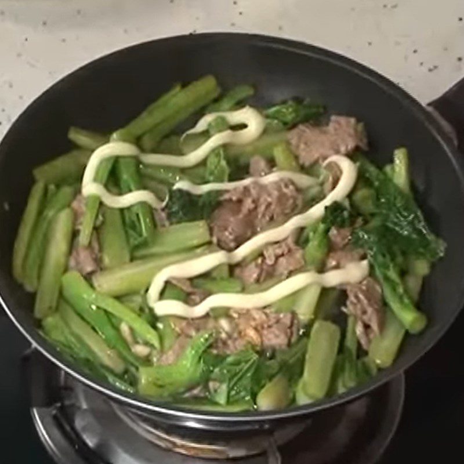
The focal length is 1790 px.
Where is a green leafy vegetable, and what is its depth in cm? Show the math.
Location: (401, 216)
Edge pixels: (359, 156), (433, 260)
Span in the image = √((433 - 359)² + (260 - 156)²) = 128 px
Physical span ≈ 7.7 cm
Depth = focal length × physical span / span in the image = 1790 × 7.7 / 128 = 107.7 cm
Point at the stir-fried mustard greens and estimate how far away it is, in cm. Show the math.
Location: (227, 252)
Edge pixels: (15, 243), (438, 258)
Span in the image = √((438 - 15)² + (258 - 243)²) = 423 px
Physical span ≈ 24.8 cm
Depth = focal length × physical span / span in the image = 1790 × 24.8 / 423 = 104.9 cm
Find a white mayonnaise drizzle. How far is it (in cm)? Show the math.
Location: (266, 295)
Edge pixels: (158, 314), (367, 271)
Span in the image = √((367 - 158)² + (314 - 271)²) = 213 px
Physical span ≈ 12.2 cm
Depth = focal length × physical span / span in the image = 1790 × 12.2 / 213 = 102.5 cm
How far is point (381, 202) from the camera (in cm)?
108.1
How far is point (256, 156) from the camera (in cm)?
110.0
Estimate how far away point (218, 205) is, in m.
1.07
